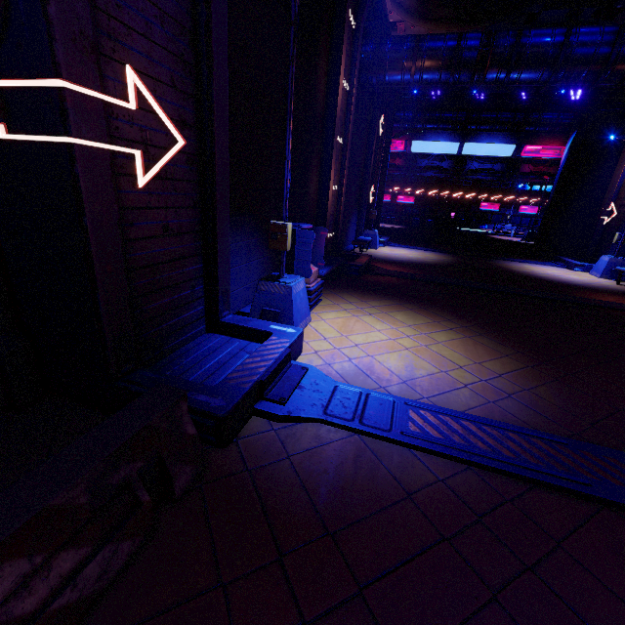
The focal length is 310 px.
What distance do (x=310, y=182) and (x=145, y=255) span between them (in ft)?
23.2

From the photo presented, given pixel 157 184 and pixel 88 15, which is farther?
pixel 157 184

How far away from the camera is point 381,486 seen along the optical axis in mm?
3086

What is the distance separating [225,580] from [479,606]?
5.96 feet

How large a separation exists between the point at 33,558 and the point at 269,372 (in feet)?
8.55

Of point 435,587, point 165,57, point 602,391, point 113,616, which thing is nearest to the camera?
point 113,616

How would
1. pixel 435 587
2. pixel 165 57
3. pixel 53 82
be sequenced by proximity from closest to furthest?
pixel 435 587
pixel 53 82
pixel 165 57

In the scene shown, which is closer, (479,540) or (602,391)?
(479,540)

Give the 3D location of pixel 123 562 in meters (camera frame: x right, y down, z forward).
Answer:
(-1.36, 1.79, 2.25)

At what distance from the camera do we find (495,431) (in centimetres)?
389

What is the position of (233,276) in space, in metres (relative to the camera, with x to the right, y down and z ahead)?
(-1.63, -0.74, 6.48)

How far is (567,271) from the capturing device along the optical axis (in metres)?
16.0

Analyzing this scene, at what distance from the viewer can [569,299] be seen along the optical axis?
34.1 ft

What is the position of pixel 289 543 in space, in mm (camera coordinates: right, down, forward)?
(-185, 1861, 2518)

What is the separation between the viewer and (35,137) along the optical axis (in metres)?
2.77

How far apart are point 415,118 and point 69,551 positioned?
38.0 meters

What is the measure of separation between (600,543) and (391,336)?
13.8 ft

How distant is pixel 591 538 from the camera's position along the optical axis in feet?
9.06

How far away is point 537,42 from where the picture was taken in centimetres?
1115

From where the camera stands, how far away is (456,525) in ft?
9.09

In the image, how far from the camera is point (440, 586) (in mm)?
2320

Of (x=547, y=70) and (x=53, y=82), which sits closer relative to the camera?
(x=53, y=82)

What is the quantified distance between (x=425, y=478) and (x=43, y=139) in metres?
4.82
